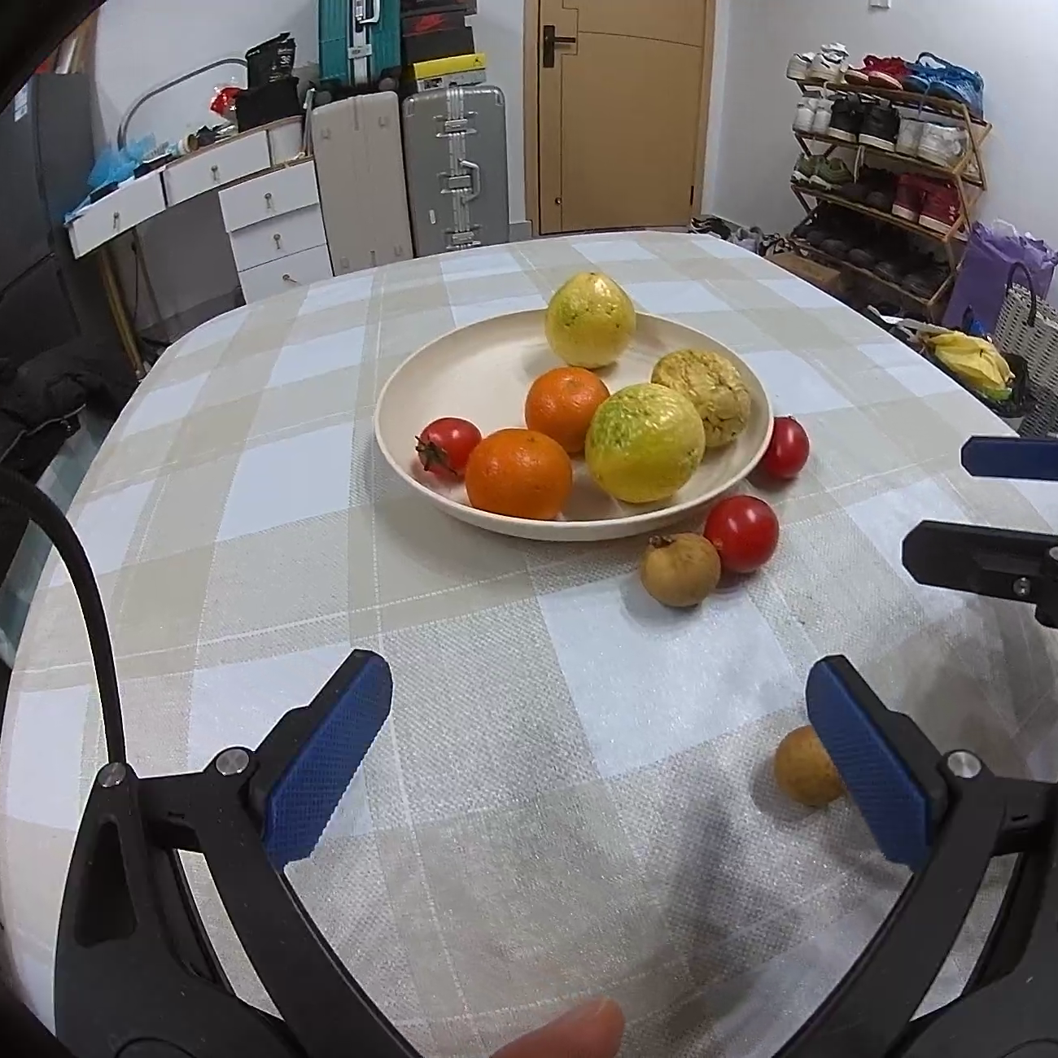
[request] If a scanner read the photo column by column starting from the left, which would it reach first: the orange at column 518, row 472 or the small brown fruit at column 681, row 567? Format: JSON
[reply] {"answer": "the orange"}
[request] Suppose I flip the picture like a mirror. Where does the orange at column 518, row 472 land relative to the small brown fruit at column 681, row 567: left or right? Format: JSON
[reply] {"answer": "right"}
